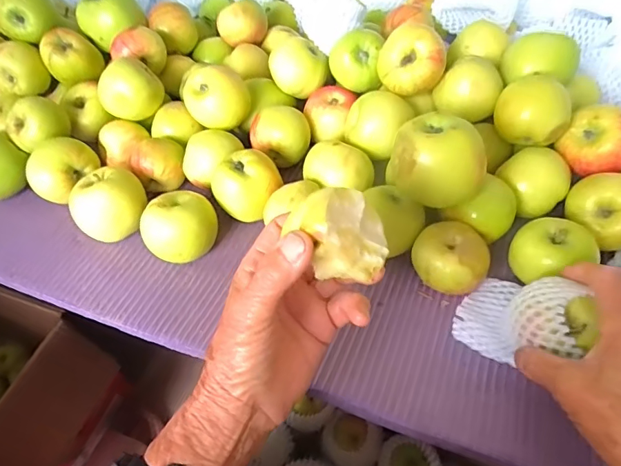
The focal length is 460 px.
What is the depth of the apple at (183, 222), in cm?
42.1
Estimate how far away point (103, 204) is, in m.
0.411
